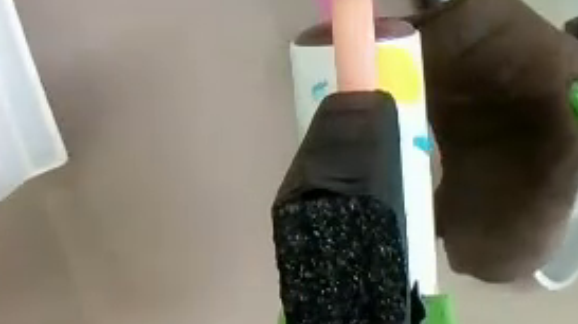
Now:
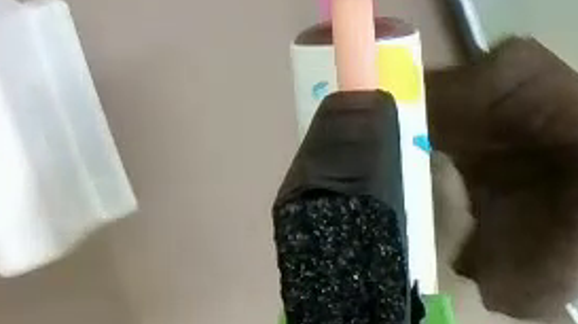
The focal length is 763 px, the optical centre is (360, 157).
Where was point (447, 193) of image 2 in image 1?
hidden
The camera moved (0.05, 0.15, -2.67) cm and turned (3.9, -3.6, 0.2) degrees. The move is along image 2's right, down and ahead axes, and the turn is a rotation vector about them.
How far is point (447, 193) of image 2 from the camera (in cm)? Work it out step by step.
In image 1: hidden, so can't triangulate
Depth ≈ 52.4 cm
